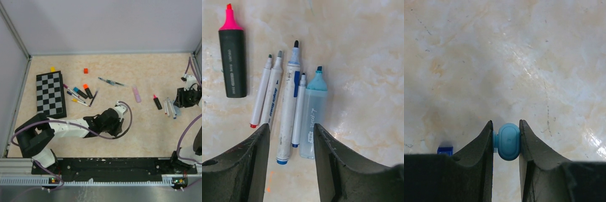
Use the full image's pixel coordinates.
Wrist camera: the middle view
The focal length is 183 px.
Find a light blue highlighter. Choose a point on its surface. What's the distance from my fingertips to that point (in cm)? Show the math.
Where the fingertips would meet: pixel (292, 127), depth ≈ 14.9 cm
Light blue highlighter: pixel (314, 109), depth ≈ 19.4 cm
Forward = object depth - fingertip depth = 19.4 - 14.9 = 4.5 cm
Right of the fingertips ≈ 2.2 cm
Down from the fingertips ≈ -1.3 cm
Distance = sqrt(forward^2 + right^2 + down^2) = sqrt(4.5^2 + 2.2^2 + (-1.3)^2) = 5.2 cm
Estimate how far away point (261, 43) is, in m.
0.203
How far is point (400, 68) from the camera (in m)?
0.187
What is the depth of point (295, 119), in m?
0.201
